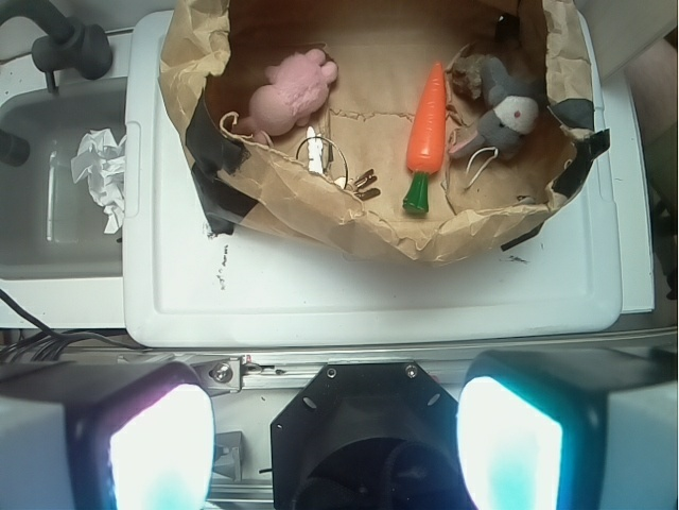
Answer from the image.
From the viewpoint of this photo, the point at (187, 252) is 29 cm away.
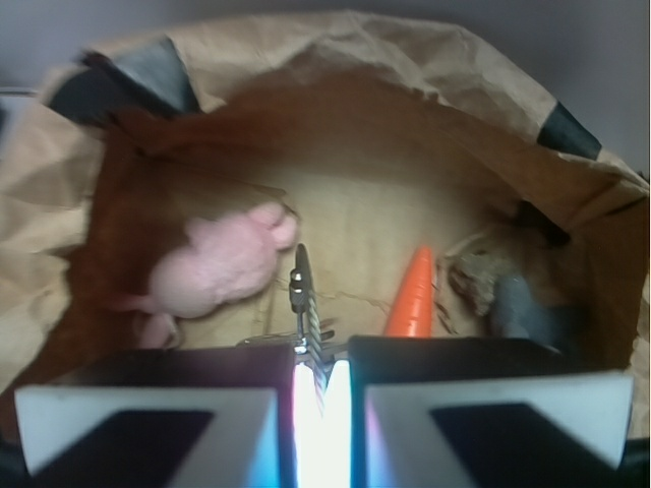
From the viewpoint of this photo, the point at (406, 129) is 19 cm away.
